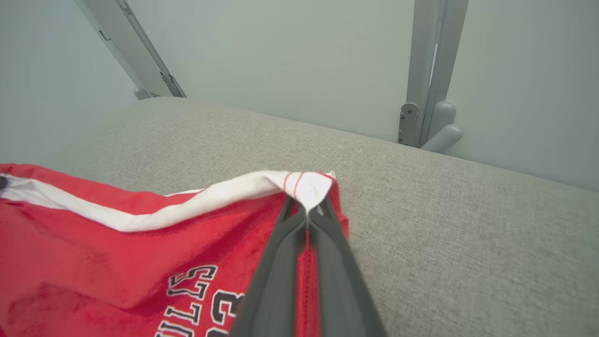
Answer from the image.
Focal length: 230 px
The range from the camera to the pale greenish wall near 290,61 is 568 mm.
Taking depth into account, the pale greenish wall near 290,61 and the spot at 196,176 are 434 mm apart.
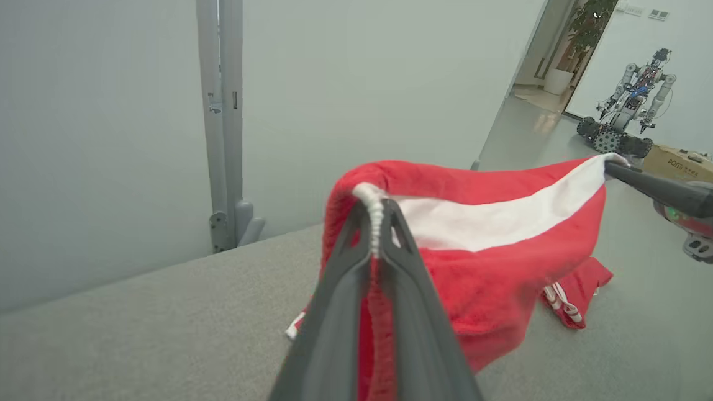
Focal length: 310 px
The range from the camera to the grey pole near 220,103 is 567 mm.
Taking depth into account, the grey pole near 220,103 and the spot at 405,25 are 462 mm apart.
